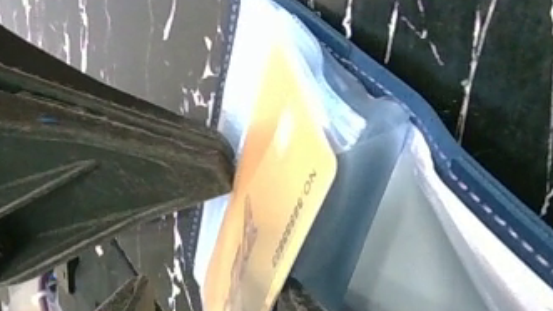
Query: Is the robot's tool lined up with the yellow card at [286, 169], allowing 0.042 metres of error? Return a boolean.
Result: true
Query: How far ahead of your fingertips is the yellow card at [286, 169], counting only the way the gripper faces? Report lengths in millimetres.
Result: about 15 millimetres
